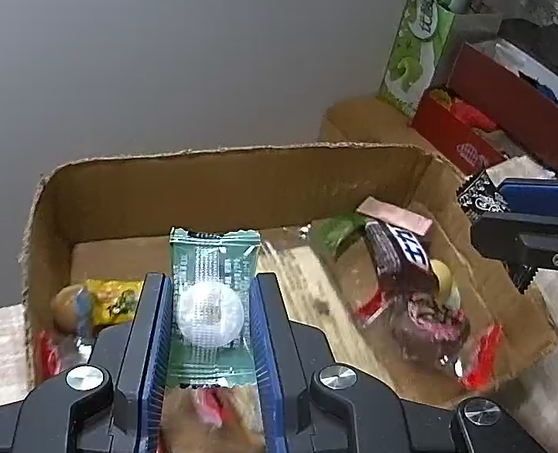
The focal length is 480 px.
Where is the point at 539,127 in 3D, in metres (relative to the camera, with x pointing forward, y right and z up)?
(0.759, 0.476, 0.159)

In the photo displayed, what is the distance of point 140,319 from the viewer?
0.099m

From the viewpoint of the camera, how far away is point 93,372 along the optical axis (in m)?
0.081

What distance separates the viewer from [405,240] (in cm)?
29.3

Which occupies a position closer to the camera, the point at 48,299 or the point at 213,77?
the point at 48,299

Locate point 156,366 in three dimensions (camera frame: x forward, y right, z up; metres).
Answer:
(0.088, -0.023, -0.028)

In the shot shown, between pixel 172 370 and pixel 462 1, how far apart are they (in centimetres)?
89.5

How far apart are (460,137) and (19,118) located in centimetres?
73.6

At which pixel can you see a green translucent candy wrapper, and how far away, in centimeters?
(212, 270), 12.9 centimeters

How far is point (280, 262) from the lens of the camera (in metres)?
0.255

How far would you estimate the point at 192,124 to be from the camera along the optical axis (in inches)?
29.63

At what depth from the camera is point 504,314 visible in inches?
10.60

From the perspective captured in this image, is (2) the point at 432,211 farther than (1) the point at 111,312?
Yes

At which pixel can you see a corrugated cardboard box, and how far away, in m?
[96, 208], 0.264 m

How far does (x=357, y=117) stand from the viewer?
0.912 meters

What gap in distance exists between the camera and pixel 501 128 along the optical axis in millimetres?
823

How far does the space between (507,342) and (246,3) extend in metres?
0.579

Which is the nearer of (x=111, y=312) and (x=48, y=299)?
(x=48, y=299)
